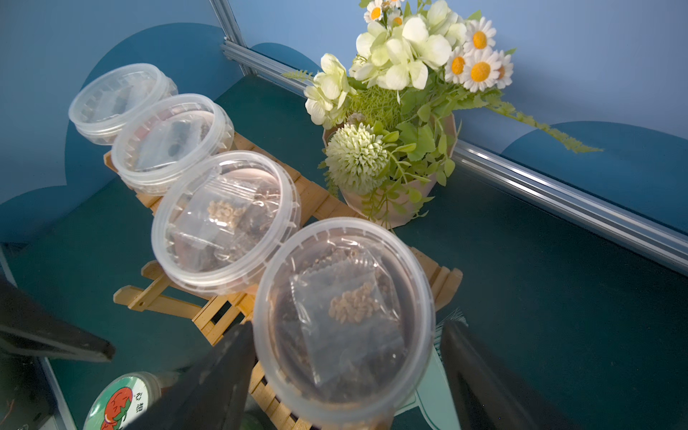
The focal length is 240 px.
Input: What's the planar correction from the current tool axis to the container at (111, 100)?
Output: left: 17.6 cm, up: 7.1 cm
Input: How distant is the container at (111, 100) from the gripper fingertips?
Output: ~22.9 cm
